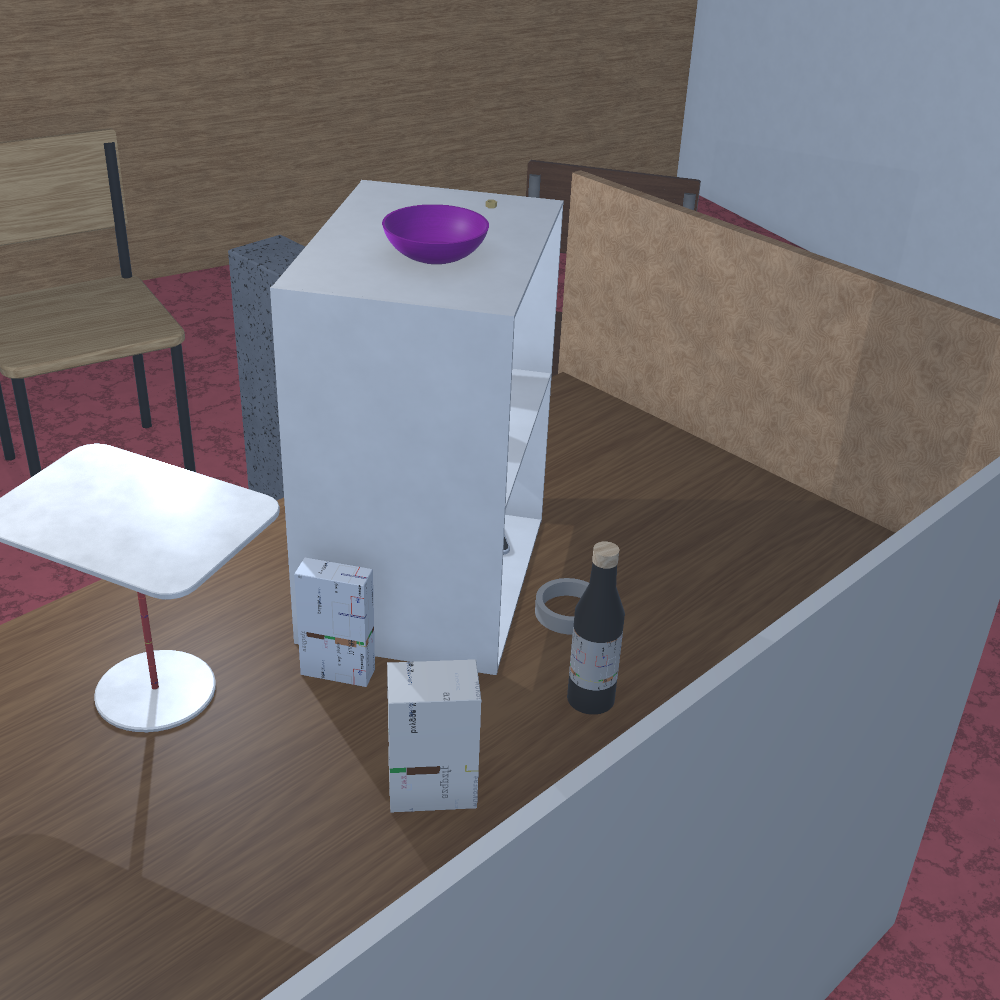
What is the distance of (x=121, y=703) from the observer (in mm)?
1536

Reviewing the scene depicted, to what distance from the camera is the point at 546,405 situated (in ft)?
5.894

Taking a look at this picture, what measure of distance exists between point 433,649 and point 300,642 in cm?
16.9

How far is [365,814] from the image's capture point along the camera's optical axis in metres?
1.413

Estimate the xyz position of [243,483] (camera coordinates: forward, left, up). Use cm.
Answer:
(338.2, 68.7, 4.4)

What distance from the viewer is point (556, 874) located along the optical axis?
1.166 metres

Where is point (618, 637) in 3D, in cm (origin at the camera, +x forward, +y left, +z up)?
(150.8, -14.2, -16.4)

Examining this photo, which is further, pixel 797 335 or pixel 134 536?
pixel 797 335

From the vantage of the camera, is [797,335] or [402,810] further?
[797,335]

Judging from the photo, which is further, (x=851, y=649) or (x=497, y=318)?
(x=851, y=649)

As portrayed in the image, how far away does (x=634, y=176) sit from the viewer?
3.024 m

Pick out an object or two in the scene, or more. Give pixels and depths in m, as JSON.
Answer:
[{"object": "bottle", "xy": [597, 636], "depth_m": 1.494}]

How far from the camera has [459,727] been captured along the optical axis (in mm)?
1355

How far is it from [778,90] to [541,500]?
3.478 metres

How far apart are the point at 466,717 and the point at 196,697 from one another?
1.289 ft

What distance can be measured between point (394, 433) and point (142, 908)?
574 mm

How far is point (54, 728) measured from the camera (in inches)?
59.33

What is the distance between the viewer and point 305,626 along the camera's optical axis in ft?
5.104
